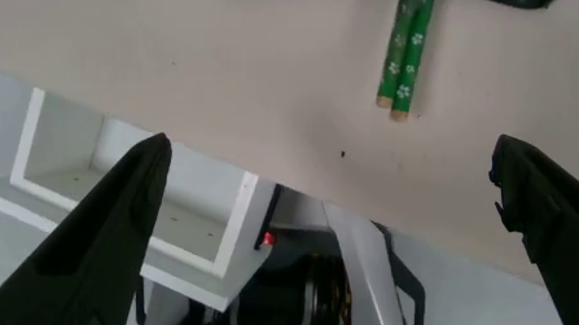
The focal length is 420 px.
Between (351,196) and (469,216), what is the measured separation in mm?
59

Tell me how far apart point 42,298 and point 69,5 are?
21.3 cm

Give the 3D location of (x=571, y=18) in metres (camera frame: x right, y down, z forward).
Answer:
(0.132, -0.068, 0.188)

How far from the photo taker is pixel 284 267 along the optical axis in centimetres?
86.2

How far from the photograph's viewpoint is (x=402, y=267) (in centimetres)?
81.4

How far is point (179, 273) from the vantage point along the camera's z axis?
513mm

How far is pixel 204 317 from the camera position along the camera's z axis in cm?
88.2

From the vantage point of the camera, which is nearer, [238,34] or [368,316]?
[238,34]

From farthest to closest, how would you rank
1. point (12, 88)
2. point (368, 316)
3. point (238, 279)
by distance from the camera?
point (12, 88)
point (368, 316)
point (238, 279)

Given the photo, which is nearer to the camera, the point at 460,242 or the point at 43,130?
the point at 460,242

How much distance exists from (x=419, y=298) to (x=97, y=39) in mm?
778

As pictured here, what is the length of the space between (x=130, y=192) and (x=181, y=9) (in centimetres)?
15.5

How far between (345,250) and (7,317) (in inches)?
29.70

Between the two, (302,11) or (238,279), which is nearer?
(302,11)

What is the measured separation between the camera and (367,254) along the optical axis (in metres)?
0.787

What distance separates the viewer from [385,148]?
207 mm

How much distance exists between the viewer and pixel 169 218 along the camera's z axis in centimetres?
61.9

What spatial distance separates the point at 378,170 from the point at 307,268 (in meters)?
0.712

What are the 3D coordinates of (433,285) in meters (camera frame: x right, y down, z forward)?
(0.319, 0.274, 0.915)

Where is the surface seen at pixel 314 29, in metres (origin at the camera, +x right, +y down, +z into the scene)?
(0.012, -0.067, 0.209)

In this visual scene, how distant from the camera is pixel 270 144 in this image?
0.712 feet

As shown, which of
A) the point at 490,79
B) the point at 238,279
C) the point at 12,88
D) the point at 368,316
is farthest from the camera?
the point at 12,88

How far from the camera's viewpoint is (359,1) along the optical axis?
0.671 ft
